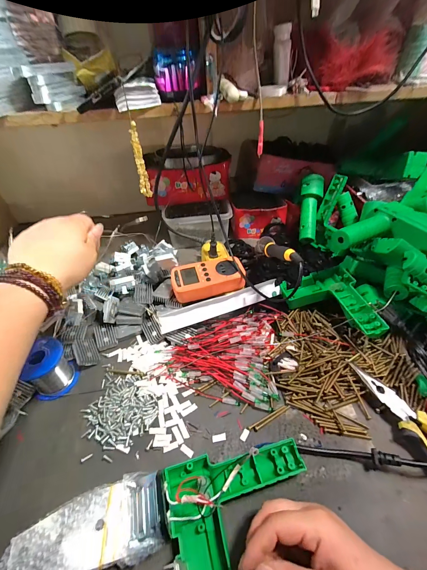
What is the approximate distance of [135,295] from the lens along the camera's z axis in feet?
1.512

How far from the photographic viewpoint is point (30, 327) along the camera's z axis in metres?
0.223

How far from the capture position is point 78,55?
51.2 cm

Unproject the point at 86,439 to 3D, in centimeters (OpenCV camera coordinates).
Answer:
(-16.4, 20.0, 33.5)

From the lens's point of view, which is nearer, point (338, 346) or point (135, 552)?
point (135, 552)

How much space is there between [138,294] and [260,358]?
9.34 inches

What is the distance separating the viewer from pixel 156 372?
1.306 ft

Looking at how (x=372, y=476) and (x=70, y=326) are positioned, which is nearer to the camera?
(x=372, y=476)

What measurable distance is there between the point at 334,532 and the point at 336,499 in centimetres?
8.1

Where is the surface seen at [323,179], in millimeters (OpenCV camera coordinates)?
(248, -238, 587)

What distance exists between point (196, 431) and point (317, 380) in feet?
0.602

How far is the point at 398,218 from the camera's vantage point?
423 mm

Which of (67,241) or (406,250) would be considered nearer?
(67,241)

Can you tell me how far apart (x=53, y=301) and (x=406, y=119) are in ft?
2.813

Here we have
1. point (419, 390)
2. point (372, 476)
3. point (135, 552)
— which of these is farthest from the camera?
point (419, 390)

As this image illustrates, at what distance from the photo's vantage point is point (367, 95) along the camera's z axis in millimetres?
439

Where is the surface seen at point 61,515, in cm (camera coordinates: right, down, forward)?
(-15.6, 23.7, 26.6)

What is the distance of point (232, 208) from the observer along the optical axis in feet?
2.051

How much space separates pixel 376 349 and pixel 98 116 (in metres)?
0.588

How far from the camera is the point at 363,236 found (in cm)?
41.5

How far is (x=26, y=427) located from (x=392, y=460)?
452mm

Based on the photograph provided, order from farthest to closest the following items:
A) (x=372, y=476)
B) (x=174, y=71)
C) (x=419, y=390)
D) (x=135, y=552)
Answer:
(x=174, y=71), (x=419, y=390), (x=372, y=476), (x=135, y=552)

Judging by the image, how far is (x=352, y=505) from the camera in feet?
0.921
